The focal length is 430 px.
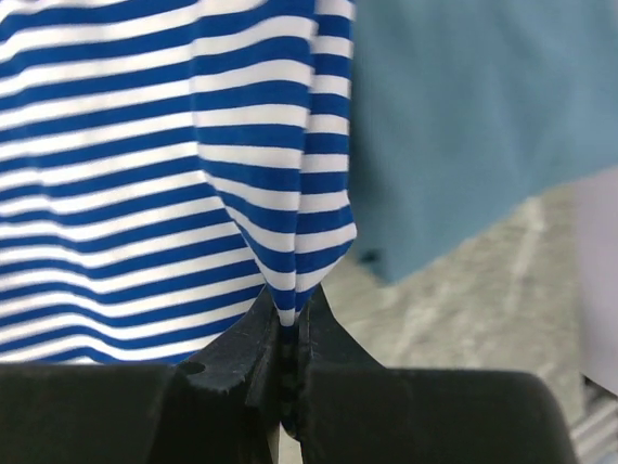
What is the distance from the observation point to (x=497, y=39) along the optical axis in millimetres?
217

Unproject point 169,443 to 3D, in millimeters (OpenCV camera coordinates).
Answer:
(-12, 18, 36)

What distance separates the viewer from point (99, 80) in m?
0.165

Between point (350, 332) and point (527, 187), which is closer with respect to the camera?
point (527, 187)

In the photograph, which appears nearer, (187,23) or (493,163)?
(187,23)

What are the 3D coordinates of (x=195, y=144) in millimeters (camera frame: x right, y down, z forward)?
(-45, -35, 171)

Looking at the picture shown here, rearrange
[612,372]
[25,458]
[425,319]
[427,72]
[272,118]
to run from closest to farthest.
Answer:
[25,458]
[272,118]
[427,72]
[425,319]
[612,372]

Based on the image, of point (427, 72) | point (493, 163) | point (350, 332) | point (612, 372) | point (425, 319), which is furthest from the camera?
point (612, 372)

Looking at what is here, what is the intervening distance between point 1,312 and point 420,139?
20.6 centimetres

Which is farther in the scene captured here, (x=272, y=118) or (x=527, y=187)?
(x=527, y=187)

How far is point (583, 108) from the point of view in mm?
244

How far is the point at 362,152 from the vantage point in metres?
0.209

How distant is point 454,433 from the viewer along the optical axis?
0.030 metres

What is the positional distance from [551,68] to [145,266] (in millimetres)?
233

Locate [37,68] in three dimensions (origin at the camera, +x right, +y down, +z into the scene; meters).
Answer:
(-0.102, -0.061, 0.160)

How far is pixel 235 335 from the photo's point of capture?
0.093 metres

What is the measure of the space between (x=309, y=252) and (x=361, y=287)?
0.124 metres

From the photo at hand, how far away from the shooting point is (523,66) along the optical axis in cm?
22.6

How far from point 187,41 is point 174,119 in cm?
3.0

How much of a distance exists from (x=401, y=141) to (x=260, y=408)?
169 mm

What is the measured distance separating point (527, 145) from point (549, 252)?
117 mm

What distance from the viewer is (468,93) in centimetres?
21.6

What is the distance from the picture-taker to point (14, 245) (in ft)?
0.583
